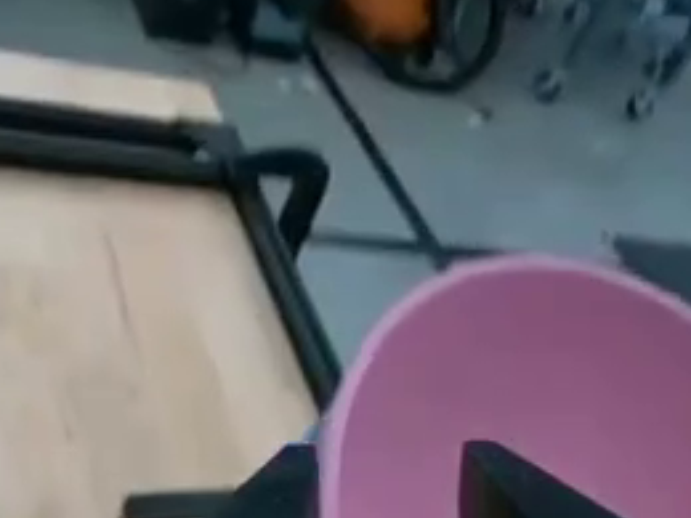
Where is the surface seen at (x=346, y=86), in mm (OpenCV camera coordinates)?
(-1, -590, 3042)

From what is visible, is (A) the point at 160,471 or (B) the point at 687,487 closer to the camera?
(B) the point at 687,487

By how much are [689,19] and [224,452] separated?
12.379 ft

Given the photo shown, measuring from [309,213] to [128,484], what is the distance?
0.347 meters

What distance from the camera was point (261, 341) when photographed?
0.608 metres

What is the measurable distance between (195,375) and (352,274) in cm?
164.1

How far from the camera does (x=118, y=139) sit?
71.3cm

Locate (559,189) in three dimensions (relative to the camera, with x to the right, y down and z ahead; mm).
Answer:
(732, -230, 3033)

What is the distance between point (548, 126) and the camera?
344.8 cm

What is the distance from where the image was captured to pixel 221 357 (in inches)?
22.75

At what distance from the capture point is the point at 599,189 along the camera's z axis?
315.5 cm

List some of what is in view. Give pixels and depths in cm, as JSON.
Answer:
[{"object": "bowl", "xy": [649, 423], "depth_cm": 24.1}]

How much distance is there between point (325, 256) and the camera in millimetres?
2215

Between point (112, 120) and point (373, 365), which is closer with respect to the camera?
point (373, 365)

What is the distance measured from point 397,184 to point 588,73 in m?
1.875

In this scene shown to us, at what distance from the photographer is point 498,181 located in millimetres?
2911

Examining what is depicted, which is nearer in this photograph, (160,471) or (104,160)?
(160,471)

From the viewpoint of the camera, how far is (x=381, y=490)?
209mm
